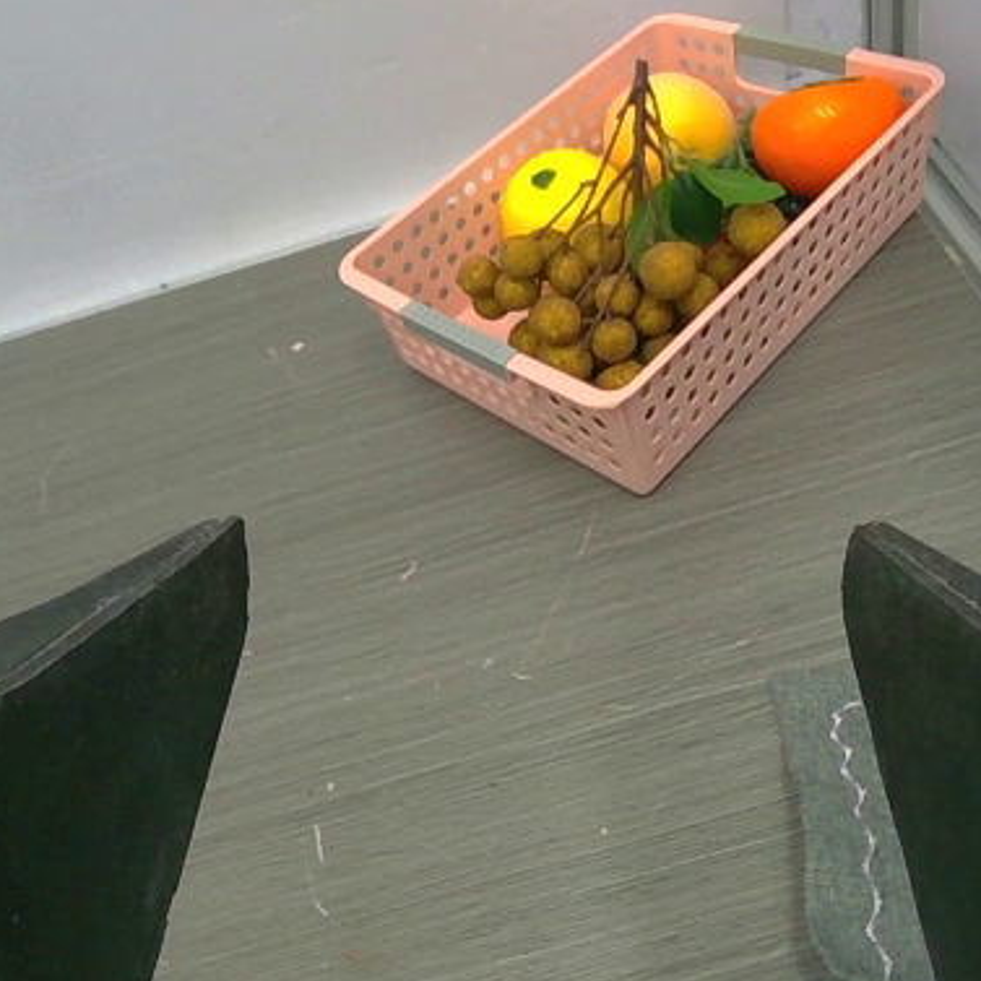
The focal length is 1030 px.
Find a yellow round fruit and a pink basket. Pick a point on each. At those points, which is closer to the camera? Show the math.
Yellow round fruit: pixel (555, 186), depth: about 57.6 cm
Pink basket: pixel (636, 433), depth: about 46.9 cm
Comparison: 46.9 < 57.6
Answer: pink basket
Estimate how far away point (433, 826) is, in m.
0.423
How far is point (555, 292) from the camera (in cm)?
51.4
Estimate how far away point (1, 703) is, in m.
0.084
